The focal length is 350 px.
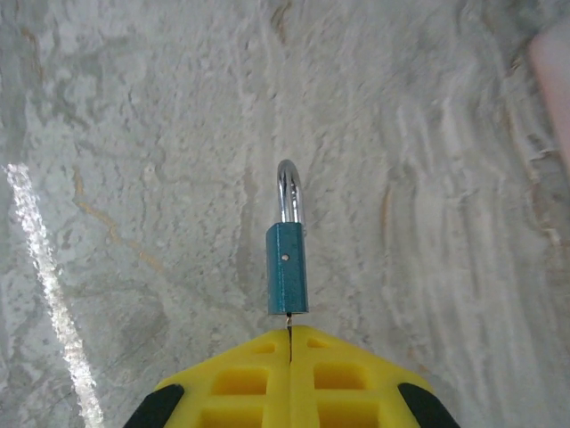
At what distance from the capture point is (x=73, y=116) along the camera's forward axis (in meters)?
0.123

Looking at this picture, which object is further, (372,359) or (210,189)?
(210,189)

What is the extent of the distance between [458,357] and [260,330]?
3.22 inches

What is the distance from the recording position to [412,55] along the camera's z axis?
0.159 metres

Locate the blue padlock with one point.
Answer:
(289,267)

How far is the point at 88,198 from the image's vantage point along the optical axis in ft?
0.393

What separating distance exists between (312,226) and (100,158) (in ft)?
0.266

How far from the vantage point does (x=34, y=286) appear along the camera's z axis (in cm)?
11.2

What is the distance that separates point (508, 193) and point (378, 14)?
0.102 meters

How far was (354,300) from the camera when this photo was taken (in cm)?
13.4

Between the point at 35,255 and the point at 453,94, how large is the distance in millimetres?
181

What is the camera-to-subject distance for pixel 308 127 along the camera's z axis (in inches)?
5.59

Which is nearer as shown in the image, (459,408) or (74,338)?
(74,338)

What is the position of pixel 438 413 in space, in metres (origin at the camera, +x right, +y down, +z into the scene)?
(0.024, 0.032, 0.055)

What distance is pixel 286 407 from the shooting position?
2.25 inches

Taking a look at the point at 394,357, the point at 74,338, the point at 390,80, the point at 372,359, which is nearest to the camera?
the point at 372,359

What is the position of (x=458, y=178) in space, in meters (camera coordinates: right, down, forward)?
(0.076, -0.015, 0.154)

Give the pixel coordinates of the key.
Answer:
(289, 323)

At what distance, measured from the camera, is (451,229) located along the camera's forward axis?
149mm
